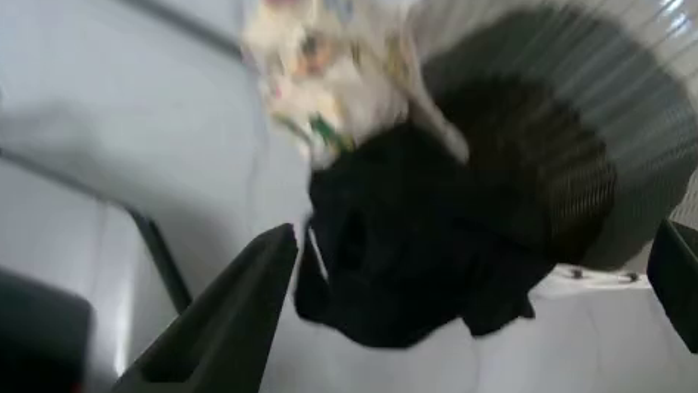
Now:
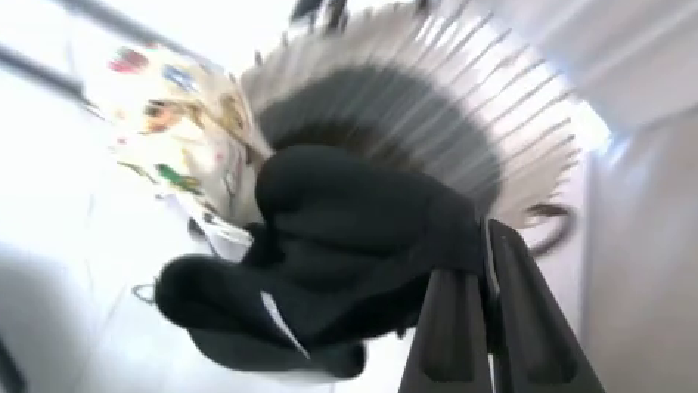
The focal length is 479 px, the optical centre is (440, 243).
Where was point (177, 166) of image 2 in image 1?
[332, 120]
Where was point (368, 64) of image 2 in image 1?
[543, 5]
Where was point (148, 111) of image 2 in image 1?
[304, 50]
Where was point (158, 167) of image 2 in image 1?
[313, 122]
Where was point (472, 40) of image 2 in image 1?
out of view
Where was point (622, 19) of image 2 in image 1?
out of view
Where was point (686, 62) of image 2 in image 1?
out of view
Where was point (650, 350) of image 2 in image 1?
out of view
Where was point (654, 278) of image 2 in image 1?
out of view
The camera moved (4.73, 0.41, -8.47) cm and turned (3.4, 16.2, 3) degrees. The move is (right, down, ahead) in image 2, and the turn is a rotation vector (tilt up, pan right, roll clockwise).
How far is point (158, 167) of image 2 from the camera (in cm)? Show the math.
In image 1: (313, 122)
Lens distortion: small
Without the rotation = (313, 122) rotated by (-3.4, -16.2, -3) degrees = (148, 150)
Shift in y = 150 - 167 = -17 px
Pixels from centre = 150 - 243 = -93 px
Depth = (focal length · move down - pixels from centre · move ahead) / shift = (479 · 0.41 - (-93) · (-8.47)) / (-17) = (196.39 - 787.71) / (-17) = -591.32 / (-17) = 34.8 cm
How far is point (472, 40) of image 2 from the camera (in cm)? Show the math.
In image 1: out of view, so can't triangulate
Depth ≈ 63.9 cm
